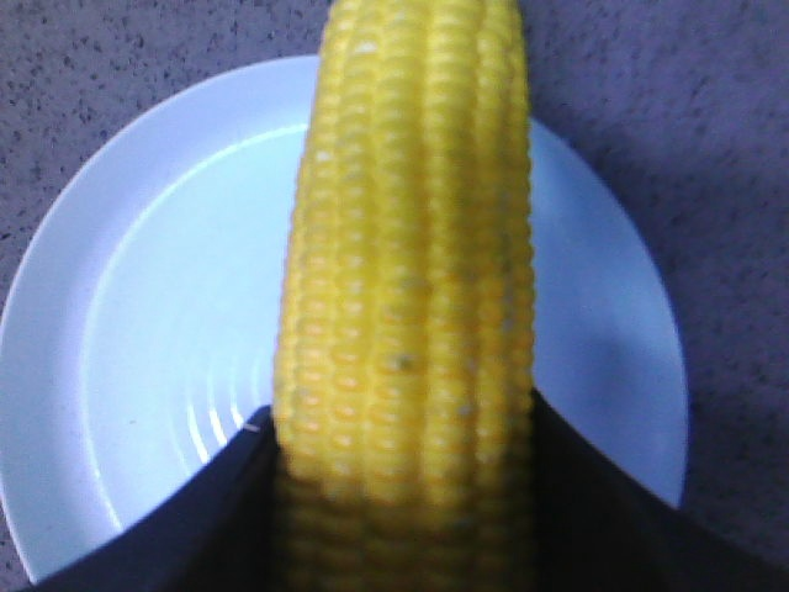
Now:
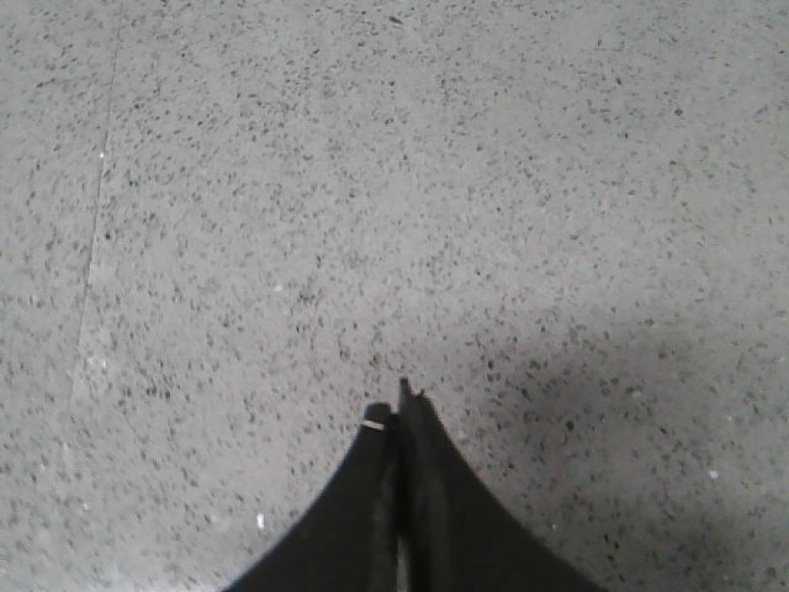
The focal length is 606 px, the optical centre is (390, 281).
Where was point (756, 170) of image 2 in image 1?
out of view
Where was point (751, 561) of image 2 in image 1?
out of view
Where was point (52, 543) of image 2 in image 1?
out of view
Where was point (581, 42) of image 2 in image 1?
out of view
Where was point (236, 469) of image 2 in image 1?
out of view
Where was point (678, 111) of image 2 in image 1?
out of view
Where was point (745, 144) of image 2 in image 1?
out of view
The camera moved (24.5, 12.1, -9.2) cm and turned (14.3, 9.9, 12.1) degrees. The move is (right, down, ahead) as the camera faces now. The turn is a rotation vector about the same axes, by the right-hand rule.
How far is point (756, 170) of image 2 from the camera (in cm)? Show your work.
Same point in image 1: out of view, so can't triangulate
Depth ~ 24.1 cm
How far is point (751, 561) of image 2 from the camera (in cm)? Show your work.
Same point in image 1: out of view, so can't triangulate
Depth ~ 19.2 cm
